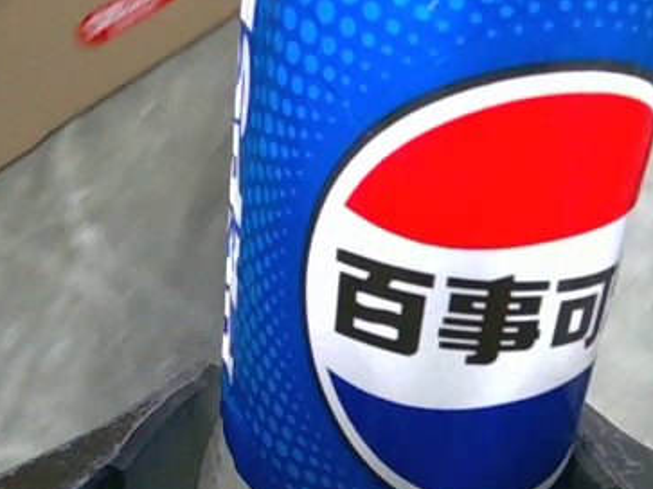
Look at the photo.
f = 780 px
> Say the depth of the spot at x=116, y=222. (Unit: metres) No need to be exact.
0.52 m
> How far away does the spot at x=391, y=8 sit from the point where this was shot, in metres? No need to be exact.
0.07 m
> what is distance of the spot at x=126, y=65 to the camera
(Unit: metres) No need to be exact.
0.55 m
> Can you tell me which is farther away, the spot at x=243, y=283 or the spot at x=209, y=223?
the spot at x=209, y=223
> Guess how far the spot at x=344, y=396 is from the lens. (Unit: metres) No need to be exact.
0.09 m
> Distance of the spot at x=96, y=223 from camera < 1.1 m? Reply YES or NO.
YES
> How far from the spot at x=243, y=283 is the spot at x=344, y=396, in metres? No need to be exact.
0.02 m
